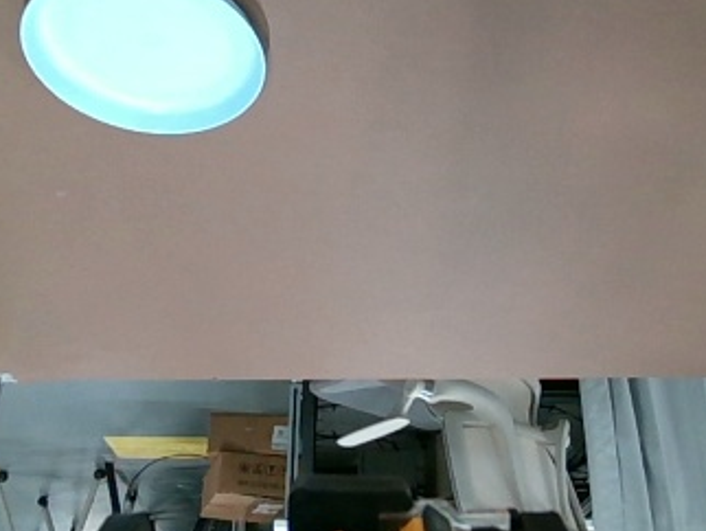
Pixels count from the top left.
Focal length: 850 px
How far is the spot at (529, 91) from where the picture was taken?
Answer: The spot at (529, 91) sits about 0.718 m away.
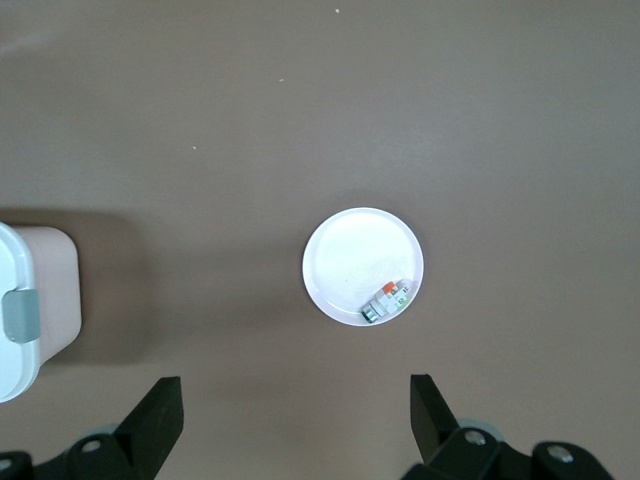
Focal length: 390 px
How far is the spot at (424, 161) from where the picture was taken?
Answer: The spot at (424, 161) sits about 0.588 m away.
